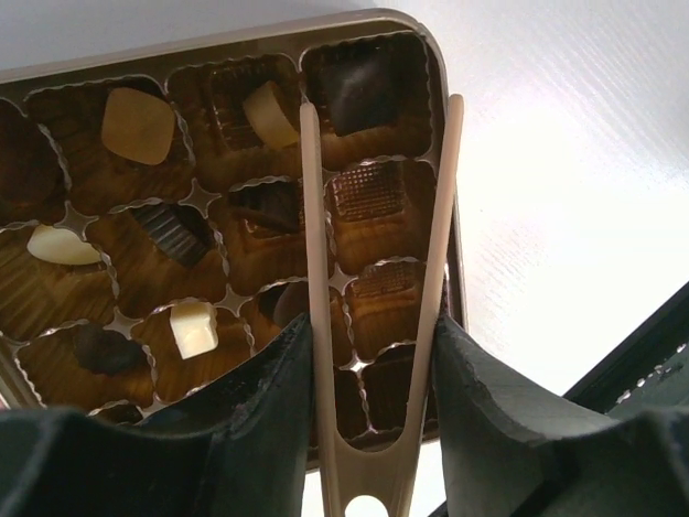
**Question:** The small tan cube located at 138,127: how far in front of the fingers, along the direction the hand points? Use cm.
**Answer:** Still 7.6 cm.

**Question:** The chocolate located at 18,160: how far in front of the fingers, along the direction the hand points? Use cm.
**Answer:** Still 5.4 cm.

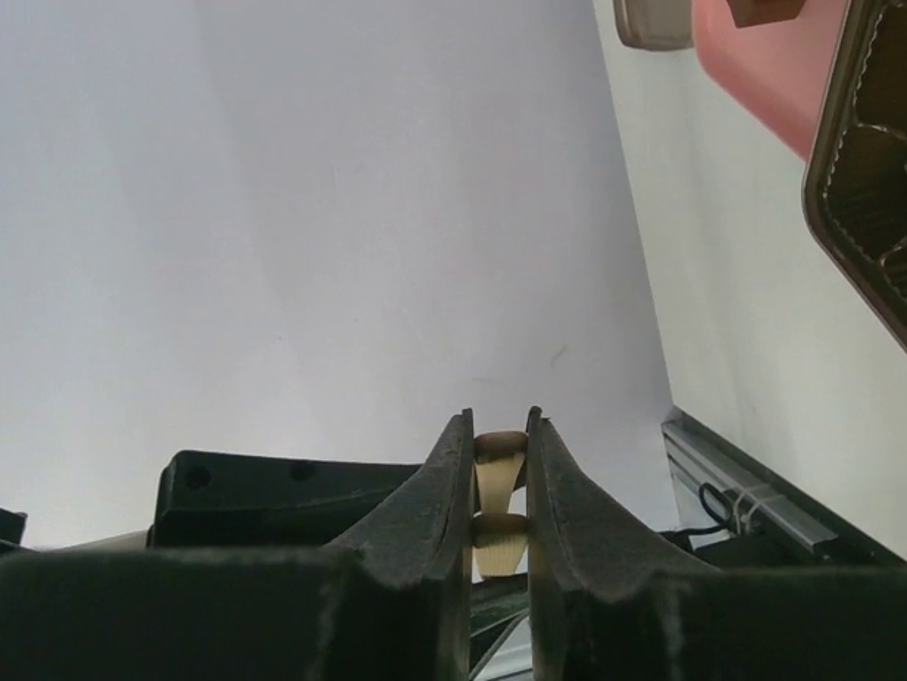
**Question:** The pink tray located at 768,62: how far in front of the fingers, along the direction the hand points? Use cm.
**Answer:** Still 28.9 cm.

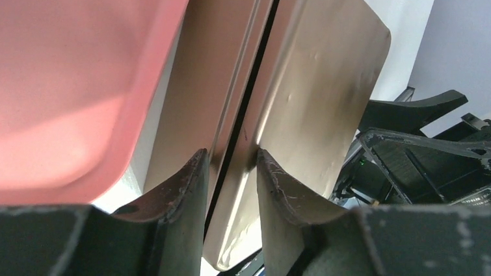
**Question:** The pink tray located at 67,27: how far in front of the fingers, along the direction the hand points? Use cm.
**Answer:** Still 3.0 cm.

